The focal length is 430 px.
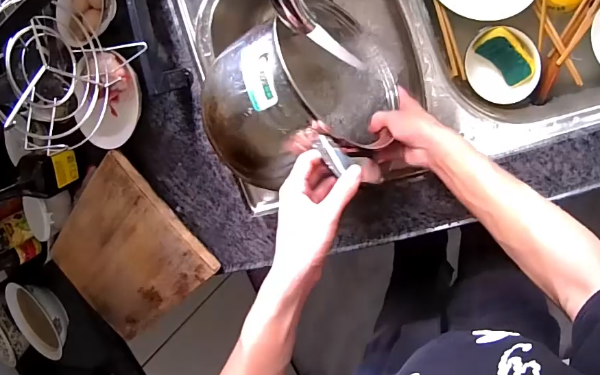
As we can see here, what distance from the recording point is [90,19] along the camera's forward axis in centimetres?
61.4

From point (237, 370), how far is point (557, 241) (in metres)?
0.32

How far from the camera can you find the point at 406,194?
0.59m

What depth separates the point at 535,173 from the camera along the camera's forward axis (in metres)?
0.51

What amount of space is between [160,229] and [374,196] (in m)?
0.37

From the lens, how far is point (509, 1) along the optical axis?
558 millimetres

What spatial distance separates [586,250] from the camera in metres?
0.32

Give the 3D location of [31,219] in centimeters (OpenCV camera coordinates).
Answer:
(-58.7, 7.8, 78.7)

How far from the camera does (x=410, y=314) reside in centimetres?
64.8

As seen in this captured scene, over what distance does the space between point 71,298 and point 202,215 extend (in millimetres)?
570

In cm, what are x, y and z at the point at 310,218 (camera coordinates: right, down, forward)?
(1.1, 3.1, 42.0)

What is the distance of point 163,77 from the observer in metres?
0.58

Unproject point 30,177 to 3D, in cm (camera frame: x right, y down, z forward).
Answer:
(-53.0, -1.1, 70.6)

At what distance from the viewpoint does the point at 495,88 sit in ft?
2.02

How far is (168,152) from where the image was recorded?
70.3 centimetres

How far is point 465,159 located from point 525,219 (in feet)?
0.33
